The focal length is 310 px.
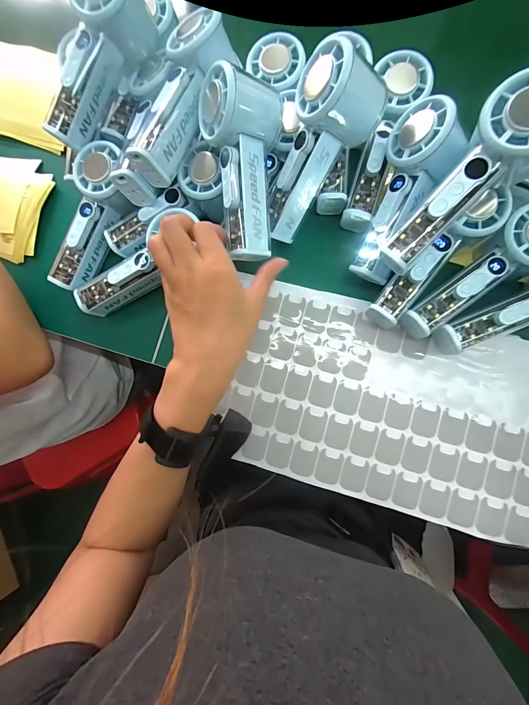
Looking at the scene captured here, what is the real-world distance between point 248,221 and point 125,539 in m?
0.303

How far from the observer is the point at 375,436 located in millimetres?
317

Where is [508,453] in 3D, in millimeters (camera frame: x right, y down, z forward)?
(238, 99, 301)

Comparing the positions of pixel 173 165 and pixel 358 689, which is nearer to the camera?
pixel 358 689

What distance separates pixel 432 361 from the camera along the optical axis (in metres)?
0.318

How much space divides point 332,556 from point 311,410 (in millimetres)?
130

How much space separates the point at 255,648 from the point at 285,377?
21.3 centimetres

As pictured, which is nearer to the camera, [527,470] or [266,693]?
[266,693]

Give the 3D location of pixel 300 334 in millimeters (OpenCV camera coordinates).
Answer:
(39, -19, 333)

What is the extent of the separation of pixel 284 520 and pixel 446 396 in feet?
0.761

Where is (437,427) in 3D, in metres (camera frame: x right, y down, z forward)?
(0.175, 0.076, 0.311)

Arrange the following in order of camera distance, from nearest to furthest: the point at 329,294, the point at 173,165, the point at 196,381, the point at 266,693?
the point at 266,693
the point at 196,381
the point at 173,165
the point at 329,294

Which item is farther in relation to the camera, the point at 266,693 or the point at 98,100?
the point at 98,100

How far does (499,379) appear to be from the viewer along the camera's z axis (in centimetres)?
30.6

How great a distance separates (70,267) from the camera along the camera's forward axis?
33.2 cm

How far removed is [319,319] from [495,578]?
1.159 meters

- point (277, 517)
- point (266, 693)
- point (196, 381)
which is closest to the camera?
point (266, 693)

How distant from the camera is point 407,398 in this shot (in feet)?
1.038

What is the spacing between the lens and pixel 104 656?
18.0 centimetres

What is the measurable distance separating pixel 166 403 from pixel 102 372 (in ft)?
0.992

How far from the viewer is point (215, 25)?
26.6cm

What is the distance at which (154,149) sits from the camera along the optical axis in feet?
0.873

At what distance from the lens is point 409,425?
314 mm
